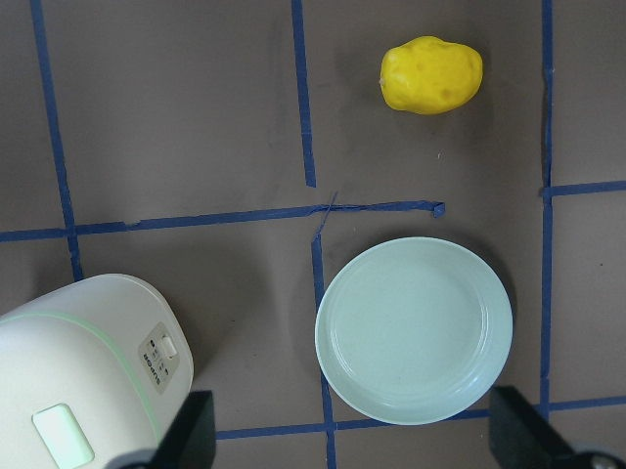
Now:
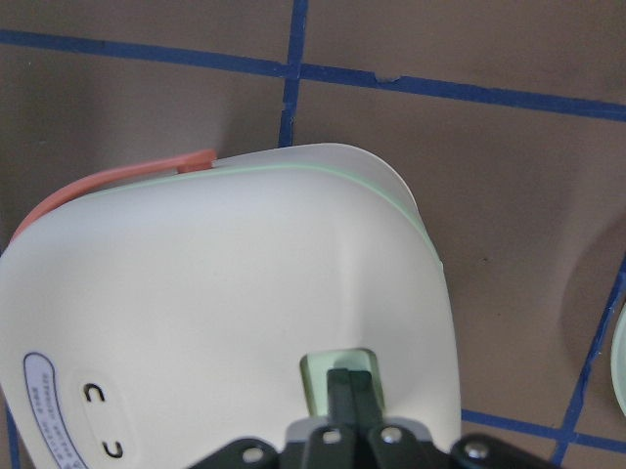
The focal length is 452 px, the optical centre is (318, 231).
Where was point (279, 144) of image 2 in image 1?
[74, 279]
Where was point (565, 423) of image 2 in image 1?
[326, 417]
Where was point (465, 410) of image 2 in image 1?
[259, 429]
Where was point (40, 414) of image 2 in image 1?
out of view
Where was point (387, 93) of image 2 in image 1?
[135, 232]
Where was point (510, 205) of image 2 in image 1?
[235, 283]
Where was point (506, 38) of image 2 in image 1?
[195, 186]
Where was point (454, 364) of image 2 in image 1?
[130, 399]
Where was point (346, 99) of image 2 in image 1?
[110, 241]
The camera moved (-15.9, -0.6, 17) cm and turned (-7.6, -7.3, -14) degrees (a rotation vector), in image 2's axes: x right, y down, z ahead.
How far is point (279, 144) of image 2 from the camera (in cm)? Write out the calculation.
Same point in image 1: (74, 279)
Lens distortion: small
Corrected for the turn = (74, 279) rotated by (7.6, 7.3, 14) degrees = (146, 168)
Parallax in x = 146 - 279 = -133 px
Pixels from centre = 146 - 318 = -172 px
Depth = (focal length * move right - pixels from centre * move ahead) / parallax = (452 * (-15.9) - (-172) * 17) / (-133) = (-7186.8 - (-2924)) / (-133) = -4262.8 / (-133) = 32.1 cm
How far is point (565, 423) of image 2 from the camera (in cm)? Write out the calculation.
Same point in image 1: (326, 417)
Lens distortion: small
Corrected for the turn = (326, 417) rotated by (7.6, 7.3, 14) degrees = (345, 355)
Parallax in x = 345 - 565 = -220 px
Pixels from centre = 345 - 318 = 27 px
Depth = (focal length * move right - pixels from centre * move ahead) / parallax = (452 * (-15.9) - 27 * 17) / (-220) = (-7186.8 - 459) / (-220) = -7645.8 / (-220) = 34.8 cm
